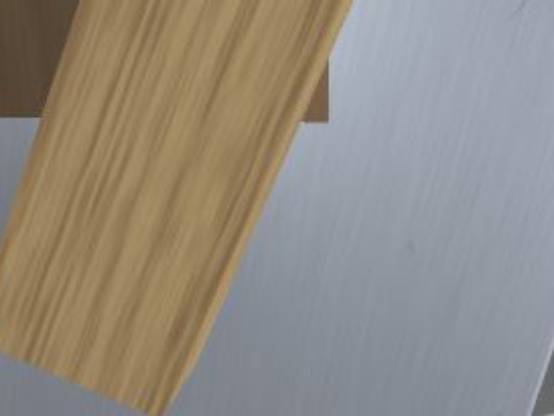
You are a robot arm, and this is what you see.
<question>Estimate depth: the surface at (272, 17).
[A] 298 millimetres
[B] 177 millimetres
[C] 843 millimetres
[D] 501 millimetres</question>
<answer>[B]</answer>
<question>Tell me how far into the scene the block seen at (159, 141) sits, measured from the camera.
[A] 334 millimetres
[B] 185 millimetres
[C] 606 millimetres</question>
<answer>[B]</answer>
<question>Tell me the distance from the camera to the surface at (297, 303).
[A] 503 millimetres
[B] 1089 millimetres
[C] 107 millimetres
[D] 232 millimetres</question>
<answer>[D]</answer>
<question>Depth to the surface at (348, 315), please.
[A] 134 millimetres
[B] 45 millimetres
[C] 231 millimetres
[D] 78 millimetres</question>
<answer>[C]</answer>
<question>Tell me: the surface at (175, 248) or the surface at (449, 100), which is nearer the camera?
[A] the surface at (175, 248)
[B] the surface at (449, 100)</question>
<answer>[A]</answer>
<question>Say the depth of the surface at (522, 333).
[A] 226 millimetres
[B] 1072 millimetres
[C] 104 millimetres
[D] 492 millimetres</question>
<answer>[A]</answer>
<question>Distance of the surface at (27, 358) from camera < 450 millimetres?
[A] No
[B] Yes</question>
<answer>[B]</answer>
